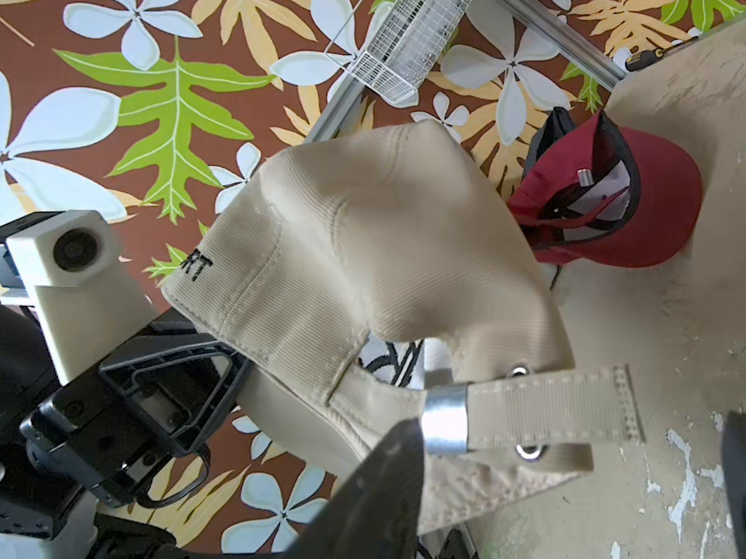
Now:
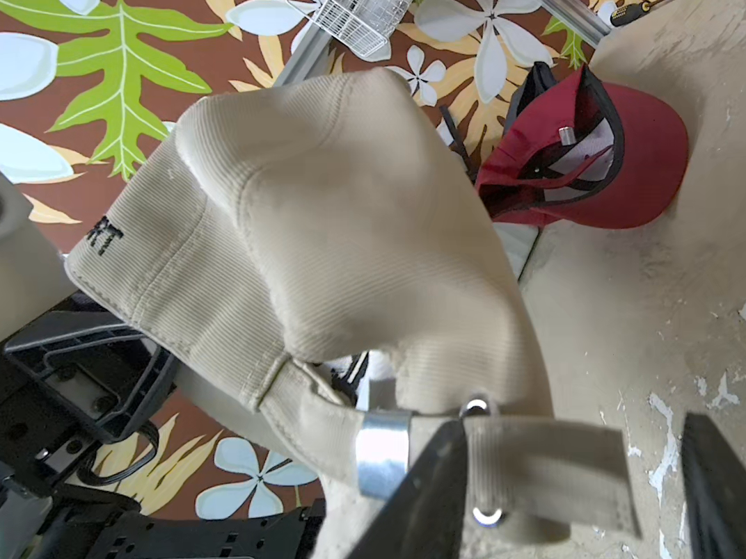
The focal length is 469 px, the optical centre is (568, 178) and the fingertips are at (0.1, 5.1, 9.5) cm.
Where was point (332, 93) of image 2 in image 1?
[390, 140]
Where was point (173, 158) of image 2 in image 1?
[255, 197]
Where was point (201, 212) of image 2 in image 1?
[275, 243]
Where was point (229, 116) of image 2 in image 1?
[311, 160]
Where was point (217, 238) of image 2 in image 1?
[290, 264]
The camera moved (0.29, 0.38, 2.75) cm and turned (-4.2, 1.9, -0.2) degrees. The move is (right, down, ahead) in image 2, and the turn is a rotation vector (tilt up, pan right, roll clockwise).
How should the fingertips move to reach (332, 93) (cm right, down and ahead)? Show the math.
Match in image 1: (390, 140)
Lens distortion: small
Corrected for the turn = (390, 140) rotated by (4.2, -1.9, 0.2) degrees = (370, 104)
Shift in x = 370 - 332 = 38 px
Pixels from centre = 370 - 568 = -198 px
Depth = (focal length * move right - pixels from centre * move ahead) / shift = (469 * 0.29 - (-198) * 2.75) / 38 = (136.01 - (-544.5)) / 38 = 680.51 / 38 = 17.9 cm
Right of the camera: about -9.0 cm
Down from the camera: about -3.0 cm
Offset = (right, down, depth) - fingertips = (-9.0, -3.0, 17.9) - (0.1, 5.1, 9.5) = (-9.1, -8.1, 8.4) cm
Would the fingertips close on that exact spot? no
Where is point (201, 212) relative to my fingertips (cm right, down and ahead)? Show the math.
Match in image 1: (275, 243)
Lens distortion: small
Corrected for the turn = (275, 243) rotated by (4.2, -1.9, 0.2) degrees = (255, 208)
Shift in x = 255 - 201 = 54 px
Pixels from centre = 255 - 568 = -313 px
Depth = (focal length * move right - pixels from centre * move ahead) / shift = (469 * 0.29 - (-313) * 2.75) / 54 = (136.01 - (-860.75)) / 54 = 996.76 / 54 = 18.5 cm
Right of the camera = (x - centre x) * depth / focal length = (201 - 568) * 18.5 / 469 = -14.5 cm
Down from the camera = (y - centre y) * depth / focal length = (212 - 178) * 18.5 / 469 = 1.3 cm
Offset = (right, down, depth) - fingertips = (-14.5, 1.3, 18.5) - (0.1, 5.1, 9.5) = (-14.6, -3.8, 9.0) cm
Would the fingertips close on that exact spot? no
